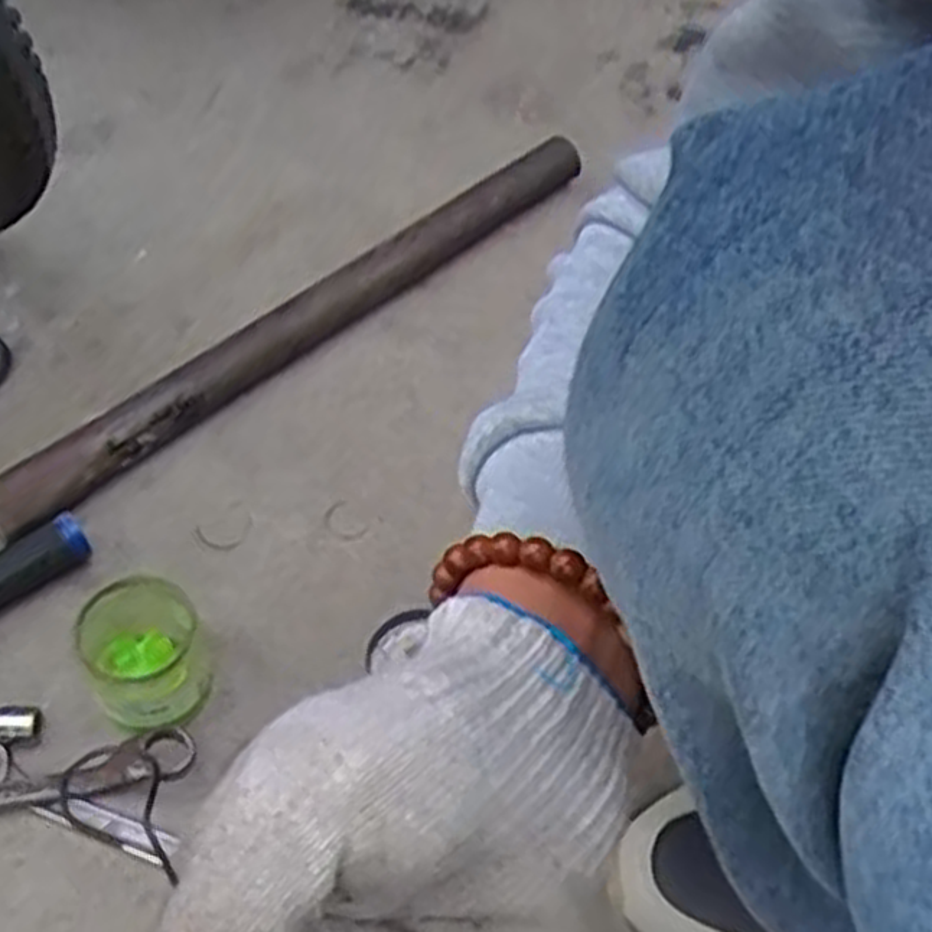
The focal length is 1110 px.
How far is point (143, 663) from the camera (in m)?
0.56
